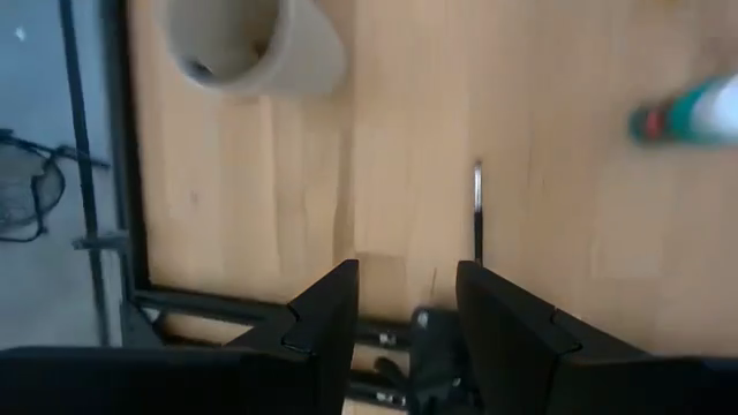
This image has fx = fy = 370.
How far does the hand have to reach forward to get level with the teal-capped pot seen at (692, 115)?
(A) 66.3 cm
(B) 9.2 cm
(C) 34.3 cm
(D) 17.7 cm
(B) 9.2 cm
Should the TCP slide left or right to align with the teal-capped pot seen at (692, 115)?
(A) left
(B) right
(B) right
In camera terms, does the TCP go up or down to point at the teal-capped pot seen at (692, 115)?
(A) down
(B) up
(B) up
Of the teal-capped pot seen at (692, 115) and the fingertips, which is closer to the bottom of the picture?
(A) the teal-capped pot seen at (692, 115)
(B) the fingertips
(B) the fingertips
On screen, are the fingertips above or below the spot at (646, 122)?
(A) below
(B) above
(A) below
